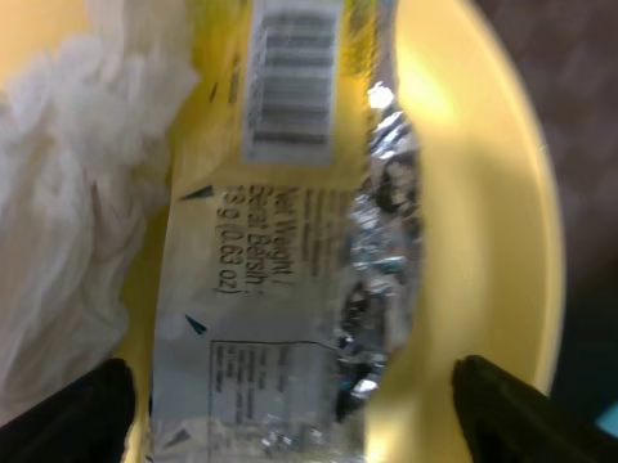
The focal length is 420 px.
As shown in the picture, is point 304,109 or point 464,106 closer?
point 304,109

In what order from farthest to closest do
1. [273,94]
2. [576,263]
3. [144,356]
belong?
[576,263], [144,356], [273,94]

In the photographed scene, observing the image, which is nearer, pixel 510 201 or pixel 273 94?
pixel 273 94

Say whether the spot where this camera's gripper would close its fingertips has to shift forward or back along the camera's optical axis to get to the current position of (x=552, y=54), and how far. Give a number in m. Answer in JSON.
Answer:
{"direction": "forward", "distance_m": 0.026}

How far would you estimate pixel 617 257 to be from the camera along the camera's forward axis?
0.124 m

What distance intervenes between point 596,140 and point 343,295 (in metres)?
0.095

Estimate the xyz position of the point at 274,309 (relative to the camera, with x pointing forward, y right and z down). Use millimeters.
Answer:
(80, -7, 15)

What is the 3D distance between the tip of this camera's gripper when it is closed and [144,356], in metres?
0.035

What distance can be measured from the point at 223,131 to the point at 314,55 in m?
0.022

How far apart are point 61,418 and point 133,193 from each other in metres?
0.044

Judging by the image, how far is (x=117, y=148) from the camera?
0.274 ft

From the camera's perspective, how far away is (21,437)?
6.0cm

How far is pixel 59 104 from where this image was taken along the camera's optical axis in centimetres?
8.2

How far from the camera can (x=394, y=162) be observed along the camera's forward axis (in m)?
0.083

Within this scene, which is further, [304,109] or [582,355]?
[582,355]

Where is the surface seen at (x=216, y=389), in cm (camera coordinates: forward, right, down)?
(8.2, -1.8, 3.1)

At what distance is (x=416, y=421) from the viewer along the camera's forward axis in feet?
0.358

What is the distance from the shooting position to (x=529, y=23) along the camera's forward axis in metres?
0.120

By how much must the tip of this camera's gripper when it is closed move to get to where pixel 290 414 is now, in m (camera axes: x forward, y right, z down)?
(-0.011, 0.001, 0.003)

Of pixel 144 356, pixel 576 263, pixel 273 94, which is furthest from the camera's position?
pixel 576 263

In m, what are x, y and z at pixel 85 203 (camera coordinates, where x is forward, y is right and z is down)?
(0.082, -0.045, -0.006)

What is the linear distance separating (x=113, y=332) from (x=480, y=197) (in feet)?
0.301

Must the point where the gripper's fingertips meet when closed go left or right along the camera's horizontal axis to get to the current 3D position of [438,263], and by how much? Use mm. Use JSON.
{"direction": "right", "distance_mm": 38}

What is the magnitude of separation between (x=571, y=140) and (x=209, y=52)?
0.338 ft

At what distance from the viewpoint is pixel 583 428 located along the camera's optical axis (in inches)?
2.51

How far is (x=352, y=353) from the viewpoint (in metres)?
0.084

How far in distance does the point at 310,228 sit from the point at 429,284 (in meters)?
0.045
